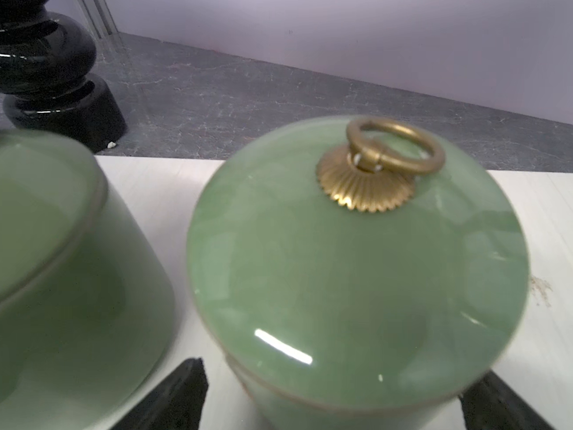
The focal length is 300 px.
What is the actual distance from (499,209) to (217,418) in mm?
121

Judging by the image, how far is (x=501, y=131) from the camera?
336 mm

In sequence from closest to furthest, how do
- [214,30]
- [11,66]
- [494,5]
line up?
[11,66] → [494,5] → [214,30]

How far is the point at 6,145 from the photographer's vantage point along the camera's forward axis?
0.10 metres

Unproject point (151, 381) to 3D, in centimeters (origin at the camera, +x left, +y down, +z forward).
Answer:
(5.4, 6.3, 13.2)

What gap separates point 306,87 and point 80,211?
15.47 inches

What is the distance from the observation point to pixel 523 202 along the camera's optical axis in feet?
0.57

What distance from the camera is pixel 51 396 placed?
103mm

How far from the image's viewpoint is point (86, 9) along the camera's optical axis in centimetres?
58.5

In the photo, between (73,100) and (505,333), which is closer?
(505,333)

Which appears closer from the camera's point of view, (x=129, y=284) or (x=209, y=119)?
(x=129, y=284)

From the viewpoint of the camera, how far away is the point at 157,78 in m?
0.47

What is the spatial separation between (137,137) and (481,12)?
0.43 meters

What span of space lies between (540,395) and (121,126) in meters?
0.43

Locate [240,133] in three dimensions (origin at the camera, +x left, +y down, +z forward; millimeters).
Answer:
(52, -91, 365)

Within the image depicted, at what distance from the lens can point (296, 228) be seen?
0.06 meters

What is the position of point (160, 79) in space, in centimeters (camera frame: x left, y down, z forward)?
(18.3, -18.8, 47.1)

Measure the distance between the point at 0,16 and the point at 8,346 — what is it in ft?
1.00

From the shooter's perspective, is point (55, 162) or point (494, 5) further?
point (494, 5)

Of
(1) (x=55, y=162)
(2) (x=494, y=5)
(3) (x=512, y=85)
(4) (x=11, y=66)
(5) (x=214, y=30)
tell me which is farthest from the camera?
(5) (x=214, y=30)

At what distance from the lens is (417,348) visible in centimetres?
4.6

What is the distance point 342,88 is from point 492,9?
0.665ft

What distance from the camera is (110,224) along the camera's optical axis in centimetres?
10.3
